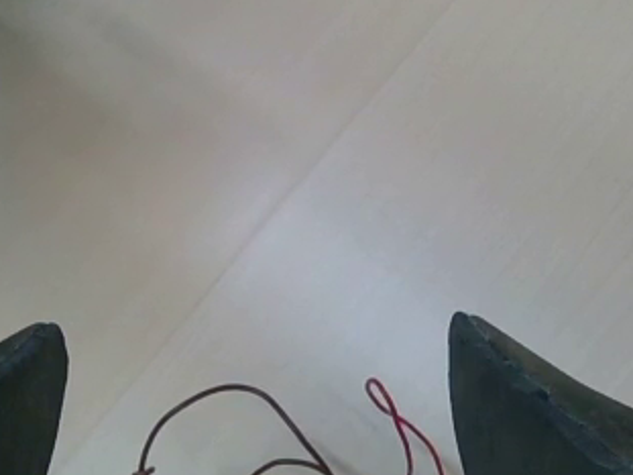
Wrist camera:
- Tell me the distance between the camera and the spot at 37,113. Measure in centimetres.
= 37.5
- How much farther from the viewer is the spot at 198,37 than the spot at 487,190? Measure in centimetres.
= 7.1
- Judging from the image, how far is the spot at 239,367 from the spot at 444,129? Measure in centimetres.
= 11.6
